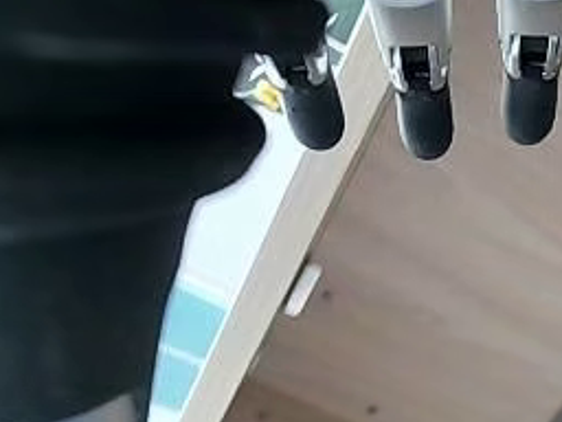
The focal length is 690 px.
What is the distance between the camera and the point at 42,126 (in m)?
0.054

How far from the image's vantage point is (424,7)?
0.138 m

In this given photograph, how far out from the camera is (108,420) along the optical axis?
0.071 meters

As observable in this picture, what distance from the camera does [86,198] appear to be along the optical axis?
5.7cm

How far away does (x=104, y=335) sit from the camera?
66 millimetres

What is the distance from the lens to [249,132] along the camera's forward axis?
0.070 meters

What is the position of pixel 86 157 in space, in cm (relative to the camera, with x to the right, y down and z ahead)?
(-1.4, -0.4, 5.6)

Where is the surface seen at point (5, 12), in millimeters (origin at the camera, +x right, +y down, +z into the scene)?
(-17, -13, 51)

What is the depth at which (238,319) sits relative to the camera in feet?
0.947

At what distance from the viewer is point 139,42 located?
0.183 ft

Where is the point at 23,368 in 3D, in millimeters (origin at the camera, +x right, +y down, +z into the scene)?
(-22, 14, 63)

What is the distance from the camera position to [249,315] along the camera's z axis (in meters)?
0.288
